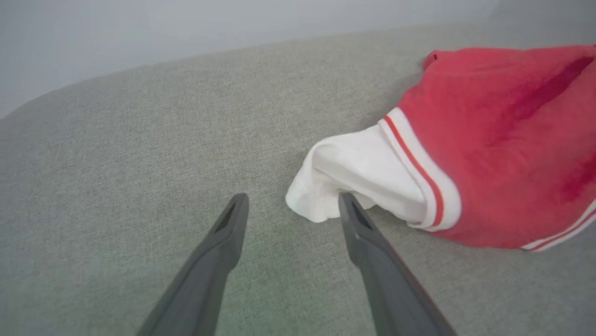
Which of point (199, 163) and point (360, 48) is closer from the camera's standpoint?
point (199, 163)

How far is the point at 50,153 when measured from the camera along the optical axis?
19.7 cm

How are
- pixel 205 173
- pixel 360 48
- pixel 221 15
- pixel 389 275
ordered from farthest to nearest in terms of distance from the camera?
pixel 221 15, pixel 360 48, pixel 205 173, pixel 389 275

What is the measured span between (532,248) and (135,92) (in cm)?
38.0

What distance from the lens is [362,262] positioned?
7.6 cm

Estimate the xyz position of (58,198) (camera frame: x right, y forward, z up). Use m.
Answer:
(-0.190, 0.173, -0.030)

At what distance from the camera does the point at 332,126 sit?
0.683 feet

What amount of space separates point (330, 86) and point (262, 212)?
148 mm

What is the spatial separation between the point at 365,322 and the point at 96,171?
233 millimetres

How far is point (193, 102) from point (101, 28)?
0.809 ft

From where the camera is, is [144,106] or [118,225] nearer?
[118,225]

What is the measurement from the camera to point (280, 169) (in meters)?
0.185

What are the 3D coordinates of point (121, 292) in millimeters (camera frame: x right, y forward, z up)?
(-112, 140, -84)

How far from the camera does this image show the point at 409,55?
27.6cm

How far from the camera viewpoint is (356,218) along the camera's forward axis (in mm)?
87

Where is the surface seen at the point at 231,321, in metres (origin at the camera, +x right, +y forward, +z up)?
(-0.039, 0.134, -0.096)

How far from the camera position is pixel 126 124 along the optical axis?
0.212 metres

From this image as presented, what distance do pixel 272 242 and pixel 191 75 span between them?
0.205 meters

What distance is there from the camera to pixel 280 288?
14.4 centimetres

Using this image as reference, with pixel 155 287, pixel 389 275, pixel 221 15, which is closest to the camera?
pixel 389 275

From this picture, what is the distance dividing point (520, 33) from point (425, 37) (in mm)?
184

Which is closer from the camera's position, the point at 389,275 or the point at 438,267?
the point at 389,275

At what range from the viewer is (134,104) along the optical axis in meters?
0.228
